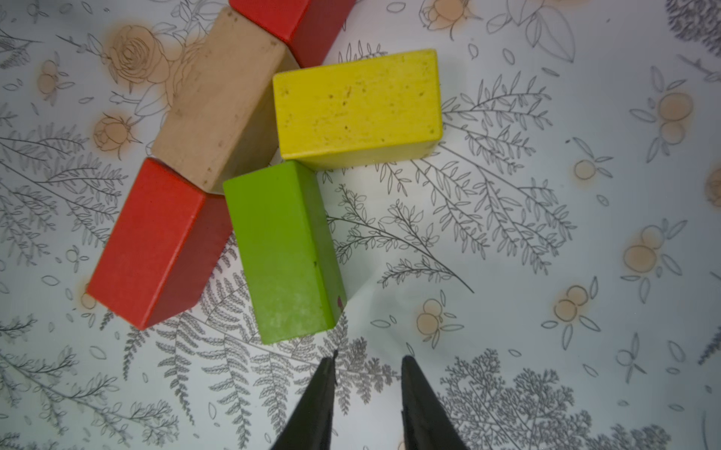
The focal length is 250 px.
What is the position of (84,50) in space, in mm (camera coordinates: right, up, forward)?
(-147, 86, 132)

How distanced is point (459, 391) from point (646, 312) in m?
0.089

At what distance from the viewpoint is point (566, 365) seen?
11.5 centimetres

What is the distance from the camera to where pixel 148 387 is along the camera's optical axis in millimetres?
135

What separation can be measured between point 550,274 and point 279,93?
0.445 ft

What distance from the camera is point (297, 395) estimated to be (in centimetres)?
7.3

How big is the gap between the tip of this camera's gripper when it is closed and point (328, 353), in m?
0.036

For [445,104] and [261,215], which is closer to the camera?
[261,215]

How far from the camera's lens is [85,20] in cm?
13.2

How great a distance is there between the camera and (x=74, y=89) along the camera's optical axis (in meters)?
0.133

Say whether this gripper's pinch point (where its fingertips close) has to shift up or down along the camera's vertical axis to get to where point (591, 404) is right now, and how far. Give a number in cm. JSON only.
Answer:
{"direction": "down", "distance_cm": 2.5}

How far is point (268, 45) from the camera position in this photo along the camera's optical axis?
94 mm

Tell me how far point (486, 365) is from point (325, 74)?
13.6cm

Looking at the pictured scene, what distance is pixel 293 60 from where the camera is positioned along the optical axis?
3.96 inches

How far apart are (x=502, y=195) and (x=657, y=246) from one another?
69mm

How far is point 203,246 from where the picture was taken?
0.112 meters

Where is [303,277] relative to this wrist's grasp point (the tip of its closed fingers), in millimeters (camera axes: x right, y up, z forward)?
(-23, 33, 0)

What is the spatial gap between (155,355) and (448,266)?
0.159 m

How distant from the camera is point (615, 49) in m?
0.110

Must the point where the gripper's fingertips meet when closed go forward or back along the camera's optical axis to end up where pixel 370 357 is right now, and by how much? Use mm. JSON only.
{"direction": "forward", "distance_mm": 28}

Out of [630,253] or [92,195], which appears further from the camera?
[92,195]

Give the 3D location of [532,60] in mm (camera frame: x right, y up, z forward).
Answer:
(75, 70, 113)

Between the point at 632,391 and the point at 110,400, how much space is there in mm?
261

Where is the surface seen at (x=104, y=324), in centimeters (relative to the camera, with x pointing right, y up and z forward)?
(-14.0, -4.9, 13.6)
